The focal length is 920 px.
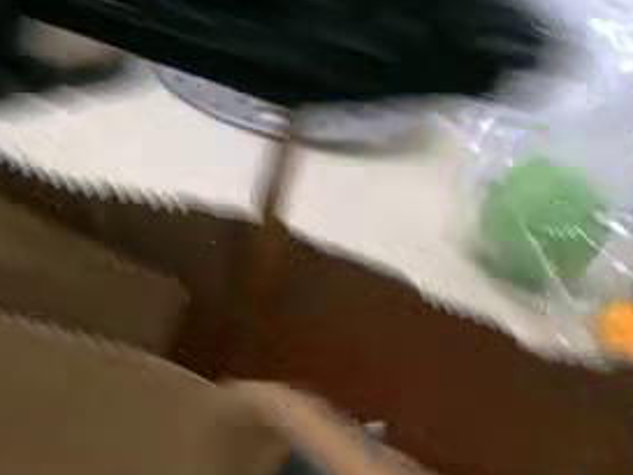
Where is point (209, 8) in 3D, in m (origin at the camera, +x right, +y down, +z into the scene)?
(-0.012, -0.027, 0.115)

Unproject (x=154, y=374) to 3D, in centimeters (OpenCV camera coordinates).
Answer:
(-1.7, 1.5, 9.9)

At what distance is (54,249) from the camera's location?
12.3 cm

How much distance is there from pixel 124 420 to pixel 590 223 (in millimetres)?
403

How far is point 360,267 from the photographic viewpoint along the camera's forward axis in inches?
5.30

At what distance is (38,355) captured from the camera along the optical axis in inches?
3.99

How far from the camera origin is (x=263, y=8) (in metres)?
0.11

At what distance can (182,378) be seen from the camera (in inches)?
3.88

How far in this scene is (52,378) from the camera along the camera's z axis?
0.332 ft

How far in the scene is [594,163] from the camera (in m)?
0.50

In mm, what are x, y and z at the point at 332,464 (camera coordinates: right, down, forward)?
(1, 19, 77)

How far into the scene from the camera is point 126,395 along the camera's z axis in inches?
3.93

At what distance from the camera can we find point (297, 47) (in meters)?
0.12
